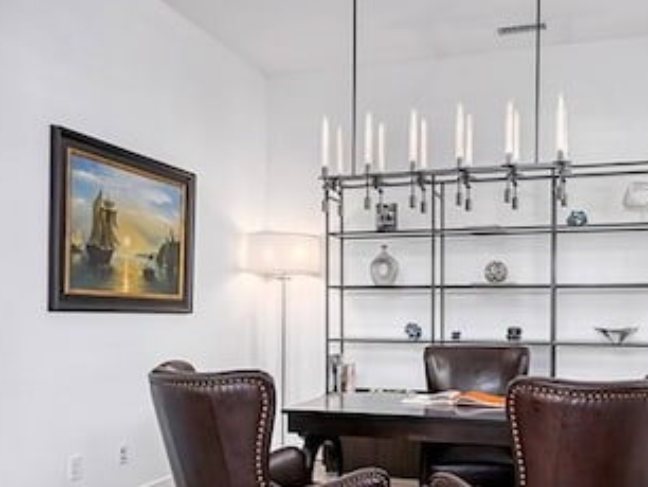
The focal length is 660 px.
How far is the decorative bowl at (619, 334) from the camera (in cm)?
447.3
